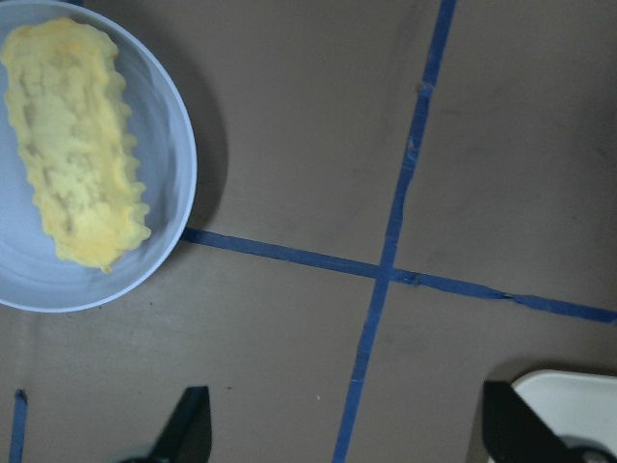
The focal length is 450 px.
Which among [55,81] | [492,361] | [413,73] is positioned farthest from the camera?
[492,361]

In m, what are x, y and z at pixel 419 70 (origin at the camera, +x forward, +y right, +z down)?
(0.303, 0.074, -0.108)

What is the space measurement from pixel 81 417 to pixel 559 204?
38.4cm

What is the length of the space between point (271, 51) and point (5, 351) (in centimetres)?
29.1

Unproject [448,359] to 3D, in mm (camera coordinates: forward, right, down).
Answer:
(331, 102, 94)

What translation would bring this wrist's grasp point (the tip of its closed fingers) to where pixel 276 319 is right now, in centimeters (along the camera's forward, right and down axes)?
(16.7, -3.7, 0.7)

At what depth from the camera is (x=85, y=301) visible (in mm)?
303

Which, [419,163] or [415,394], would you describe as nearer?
[419,163]

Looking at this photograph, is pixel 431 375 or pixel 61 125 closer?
pixel 61 125

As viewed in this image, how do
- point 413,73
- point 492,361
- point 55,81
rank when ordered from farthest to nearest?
point 492,361, point 413,73, point 55,81

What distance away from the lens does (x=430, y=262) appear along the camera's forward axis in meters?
0.32

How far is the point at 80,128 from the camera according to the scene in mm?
261

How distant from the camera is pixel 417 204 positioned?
31.5cm

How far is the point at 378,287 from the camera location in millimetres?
323

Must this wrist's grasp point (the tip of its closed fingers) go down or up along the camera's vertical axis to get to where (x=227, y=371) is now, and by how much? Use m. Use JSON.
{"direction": "down", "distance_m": 0.046}

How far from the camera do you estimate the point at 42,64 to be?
257 millimetres

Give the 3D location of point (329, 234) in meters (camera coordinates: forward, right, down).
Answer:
(0.318, 0.013, 0.002)

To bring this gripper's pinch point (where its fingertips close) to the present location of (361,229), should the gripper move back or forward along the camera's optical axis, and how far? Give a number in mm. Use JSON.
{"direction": "forward", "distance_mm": 157}

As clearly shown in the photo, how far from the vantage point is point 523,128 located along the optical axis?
0.31 meters

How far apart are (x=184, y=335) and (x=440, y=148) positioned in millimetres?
226

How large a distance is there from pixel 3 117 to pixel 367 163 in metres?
0.25

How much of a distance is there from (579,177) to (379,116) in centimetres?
14.7

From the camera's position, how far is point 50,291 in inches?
12.26

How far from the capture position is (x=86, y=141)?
26.3cm

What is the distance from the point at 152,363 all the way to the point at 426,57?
0.29 metres

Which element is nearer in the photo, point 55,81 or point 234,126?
point 55,81

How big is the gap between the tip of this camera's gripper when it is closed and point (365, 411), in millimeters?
195
